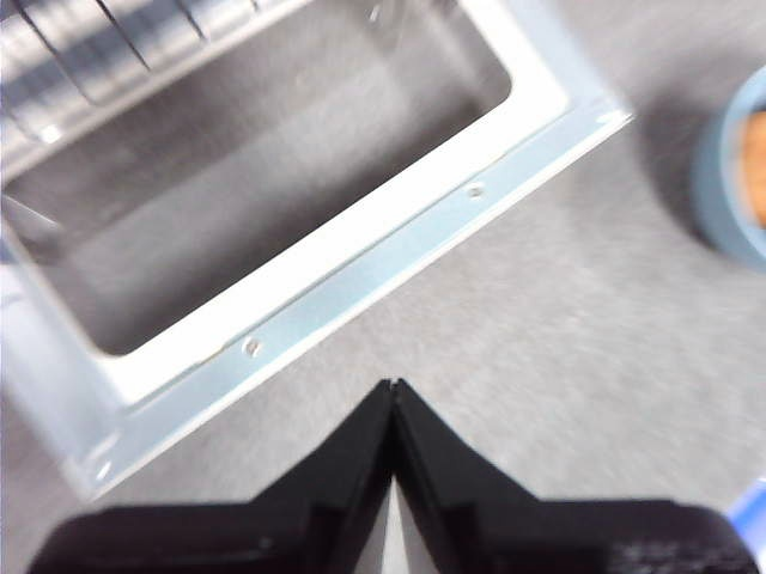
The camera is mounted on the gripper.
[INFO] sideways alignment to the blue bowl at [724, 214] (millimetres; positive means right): 171
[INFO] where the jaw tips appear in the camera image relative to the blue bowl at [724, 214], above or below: below
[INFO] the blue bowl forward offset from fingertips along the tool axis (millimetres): 173
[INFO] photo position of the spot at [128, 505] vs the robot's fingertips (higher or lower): lower
